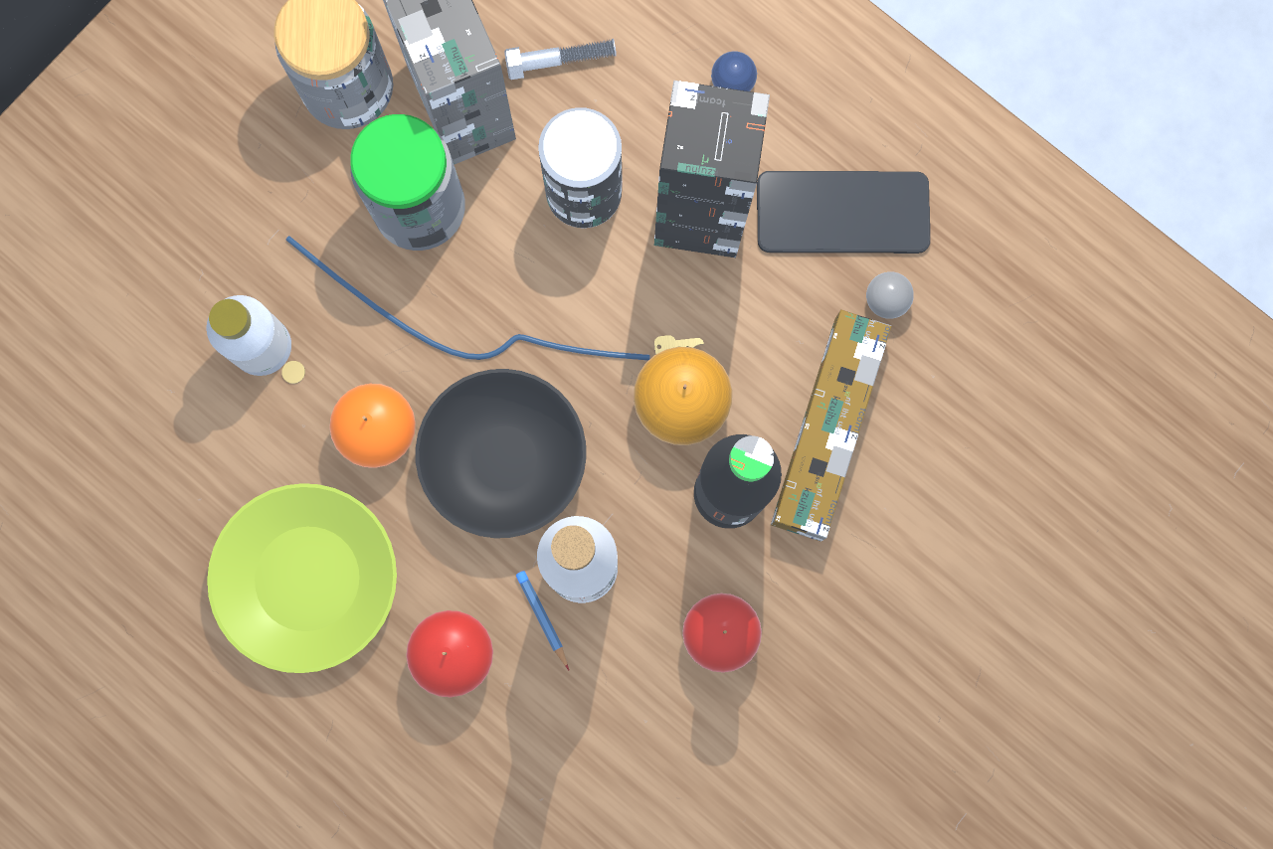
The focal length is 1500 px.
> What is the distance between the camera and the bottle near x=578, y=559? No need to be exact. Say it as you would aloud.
one hundred three centimetres
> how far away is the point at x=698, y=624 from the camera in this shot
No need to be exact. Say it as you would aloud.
one hundred twenty centimetres
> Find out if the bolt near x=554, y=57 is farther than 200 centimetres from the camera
no
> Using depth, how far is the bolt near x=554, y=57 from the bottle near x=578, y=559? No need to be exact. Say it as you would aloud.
fifty centimetres
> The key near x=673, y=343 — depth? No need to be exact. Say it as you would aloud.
one hundred twenty-eight centimetres
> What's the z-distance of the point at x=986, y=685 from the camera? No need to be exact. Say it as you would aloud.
one hundred twenty-four centimetres
